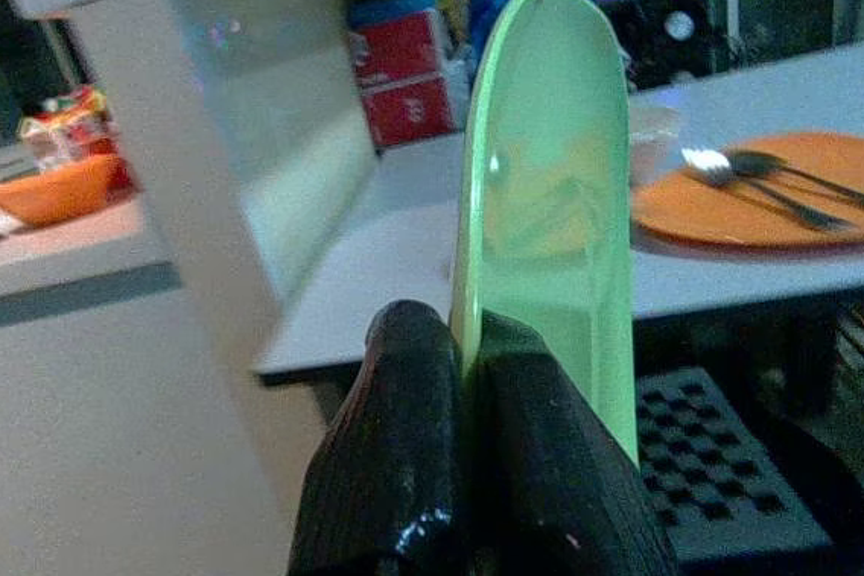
- Would the red box at (400, 49) go between two walls 4cm apart?
= no
- how long is the thing, the red box at (400, 49)
Measure in cm.
= 14.8
- If I'm looking through this camera, how far away is the checkered crate (cm)?
= 78.0
